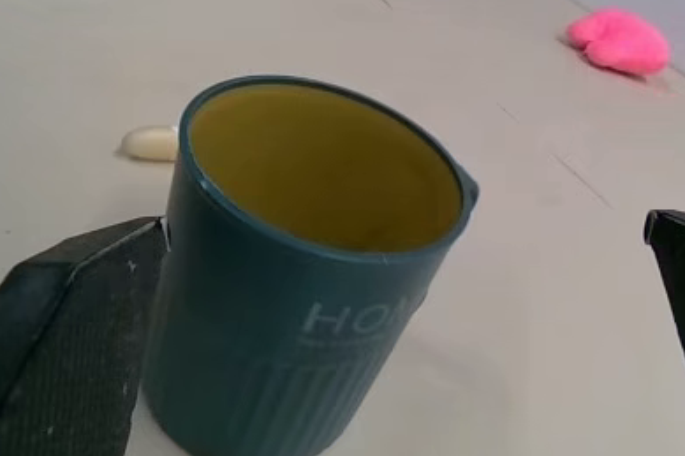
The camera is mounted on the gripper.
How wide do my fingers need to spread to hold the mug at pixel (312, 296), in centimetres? around 6.6 centimetres
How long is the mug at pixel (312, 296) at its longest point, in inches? around 4.4 inches
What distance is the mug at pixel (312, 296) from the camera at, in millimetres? around 156 millimetres
